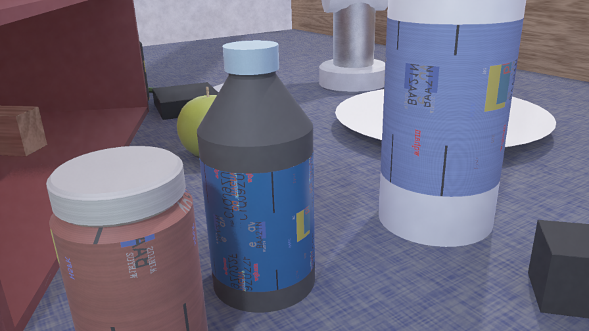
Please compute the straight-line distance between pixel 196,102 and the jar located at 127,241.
Around 0.319m
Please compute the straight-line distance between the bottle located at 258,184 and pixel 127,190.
Around 0.083m
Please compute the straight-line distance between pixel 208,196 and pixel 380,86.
Around 0.535m
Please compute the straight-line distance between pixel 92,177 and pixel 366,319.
Around 0.172m
